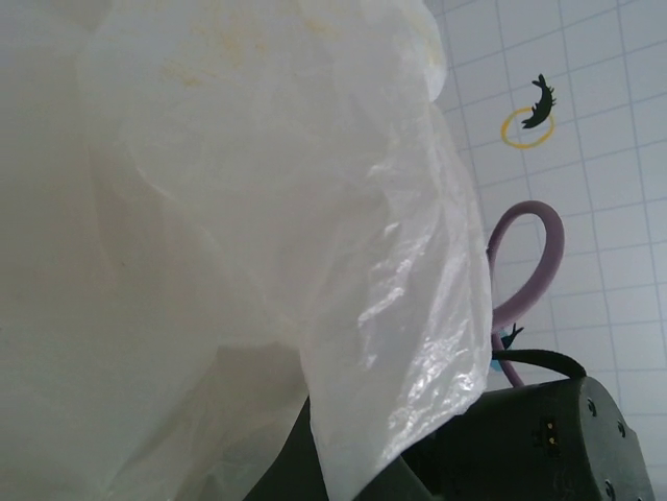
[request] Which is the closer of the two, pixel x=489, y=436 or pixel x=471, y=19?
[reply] Comparing how far pixel x=489, y=436 and pixel x=471, y=19 are from the camera, the nearer is pixel x=489, y=436.
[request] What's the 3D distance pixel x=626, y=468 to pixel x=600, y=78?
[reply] Pixel x=600, y=78 lies at a distance from pixel x=626, y=468 of about 66.6 centimeters.
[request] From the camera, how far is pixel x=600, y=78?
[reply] Relative to the camera, pixel x=600, y=78 sits at a depth of 62.7 centimeters.
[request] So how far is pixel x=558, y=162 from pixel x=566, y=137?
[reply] The direct distance between pixel x=558, y=162 and pixel x=566, y=137 works out to 4.1 centimeters.
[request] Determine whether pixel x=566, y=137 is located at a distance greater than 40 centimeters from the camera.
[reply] yes
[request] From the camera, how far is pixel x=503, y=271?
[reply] Pixel x=503, y=271 lies at roughly 71.7 centimeters from the camera.
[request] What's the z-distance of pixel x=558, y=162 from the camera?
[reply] Seen from the camera, pixel x=558, y=162 lies at a depth of 66.5 centimeters.
